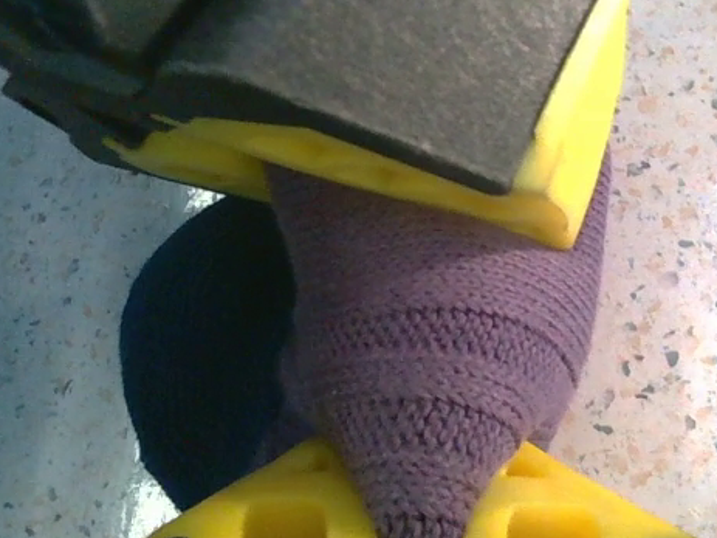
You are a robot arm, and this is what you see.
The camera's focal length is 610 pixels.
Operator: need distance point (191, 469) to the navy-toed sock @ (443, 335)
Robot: ~0.063 m
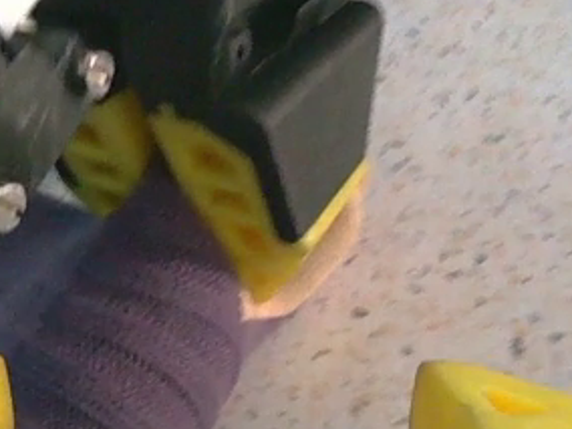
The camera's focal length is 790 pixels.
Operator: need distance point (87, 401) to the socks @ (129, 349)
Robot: ~0.012 m
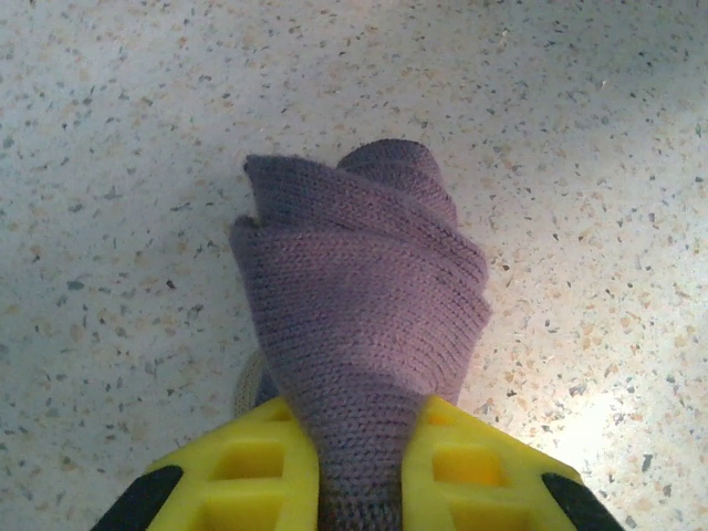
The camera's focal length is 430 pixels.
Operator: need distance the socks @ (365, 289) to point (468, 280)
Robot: ~0.025 m
